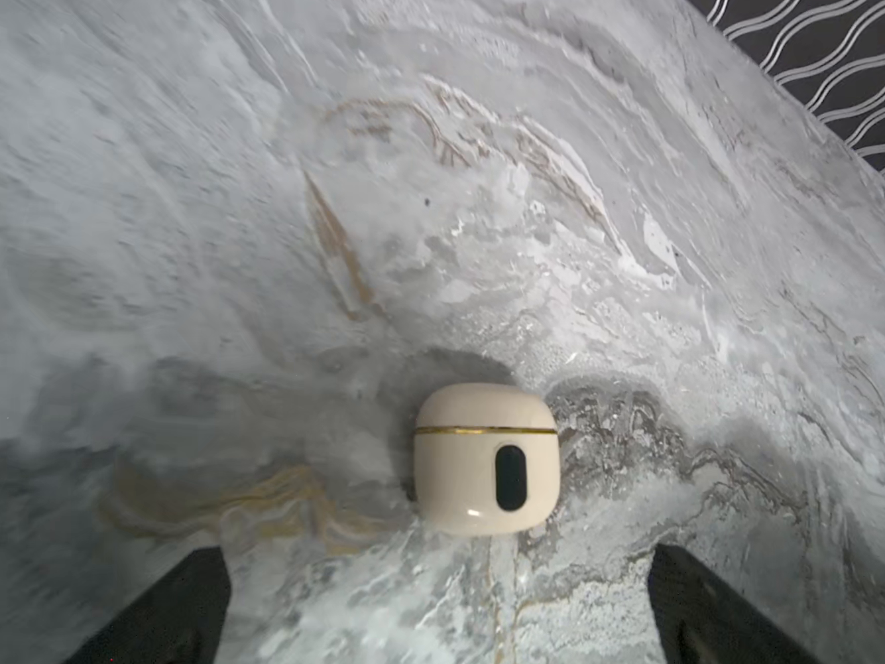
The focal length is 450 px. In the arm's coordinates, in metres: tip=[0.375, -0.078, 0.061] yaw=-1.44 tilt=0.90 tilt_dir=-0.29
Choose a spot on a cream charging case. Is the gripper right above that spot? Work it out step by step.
Cream charging case: pixel (485, 438)
Spot straight below the gripper: (360, 549)
Gap right in the picture: about 0.031 m
Gap up in the picture: about 0.031 m
Picture right, in the arm's axes = (cos(yaw), sin(yaw)) = (cos(-1.44), sin(-1.44)) = (0.130, -0.991)
Picture up, in the arm's axes = (-sin(yaw), cos(yaw)) = (0.991, 0.130)
Move = gap right * picture right + gap up * picture up = 0.031 * (0.130, -0.991) + 0.031 * (0.991, 0.130) = (0.035, -0.027) m
Target = tip + move = (0.375, -0.078) + (0.035, -0.027) = (0.410, -0.105) m
Length of the move = sqrt(0.035^2 + (-0.027)^2) = 0.044 m
Lined up (within 0.02 m)? 0.044 >= 0.02, so no
